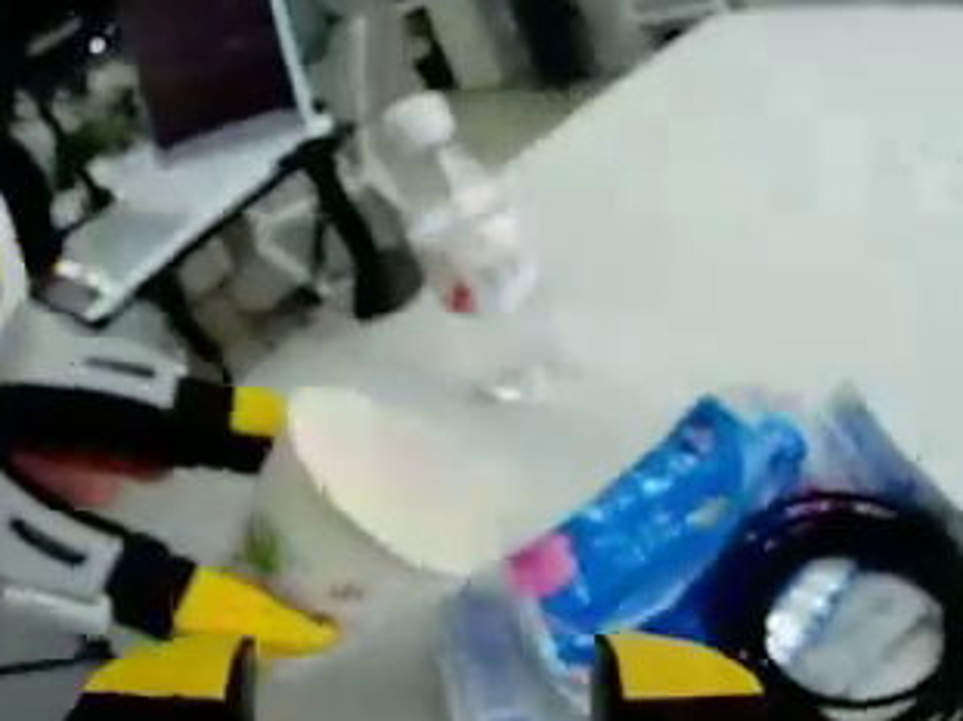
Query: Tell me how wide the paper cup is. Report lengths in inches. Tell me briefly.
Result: 2.7 in
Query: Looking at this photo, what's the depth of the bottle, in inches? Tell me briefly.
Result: I'd estimate 12.5 in.
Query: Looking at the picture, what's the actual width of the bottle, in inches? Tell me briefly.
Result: Close to 2.2 in.
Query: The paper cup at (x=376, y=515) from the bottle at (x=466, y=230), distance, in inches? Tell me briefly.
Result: About 7.1 in apart.
